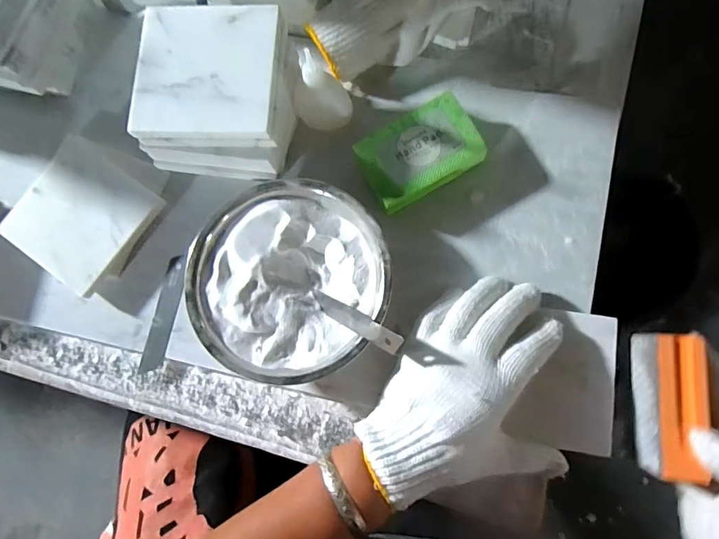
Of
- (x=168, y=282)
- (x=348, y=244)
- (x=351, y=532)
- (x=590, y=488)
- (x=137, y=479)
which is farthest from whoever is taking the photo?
(x=590, y=488)

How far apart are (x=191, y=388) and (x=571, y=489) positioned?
1.044 m

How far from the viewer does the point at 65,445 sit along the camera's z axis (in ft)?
3.649

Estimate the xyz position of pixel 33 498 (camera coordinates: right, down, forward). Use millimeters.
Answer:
(-762, 538, 1069)

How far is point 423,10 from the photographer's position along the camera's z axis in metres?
0.361

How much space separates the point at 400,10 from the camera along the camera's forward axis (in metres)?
0.361

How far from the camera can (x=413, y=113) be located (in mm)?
354

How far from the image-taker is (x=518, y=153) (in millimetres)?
367

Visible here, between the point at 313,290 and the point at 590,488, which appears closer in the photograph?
the point at 313,290

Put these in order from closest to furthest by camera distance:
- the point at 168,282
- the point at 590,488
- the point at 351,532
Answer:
the point at 351,532
the point at 168,282
the point at 590,488

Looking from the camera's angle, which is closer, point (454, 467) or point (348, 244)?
point (454, 467)

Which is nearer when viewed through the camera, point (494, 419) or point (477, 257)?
point (494, 419)

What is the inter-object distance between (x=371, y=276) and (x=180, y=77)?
7.67 inches

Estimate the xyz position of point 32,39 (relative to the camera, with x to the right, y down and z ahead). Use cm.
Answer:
(-26.3, -18.5, 36.6)

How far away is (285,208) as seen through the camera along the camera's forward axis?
34.4cm

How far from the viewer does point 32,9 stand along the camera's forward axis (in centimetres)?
35.9

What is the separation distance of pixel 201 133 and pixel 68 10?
199 millimetres

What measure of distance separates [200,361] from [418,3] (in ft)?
1.126

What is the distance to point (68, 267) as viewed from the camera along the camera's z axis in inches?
14.33

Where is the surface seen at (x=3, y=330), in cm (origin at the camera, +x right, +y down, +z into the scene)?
(-30.4, 5.3, 38.9)

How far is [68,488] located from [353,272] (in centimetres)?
114.7

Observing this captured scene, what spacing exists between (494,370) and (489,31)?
0.299 metres

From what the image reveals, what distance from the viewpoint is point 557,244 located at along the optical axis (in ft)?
1.163
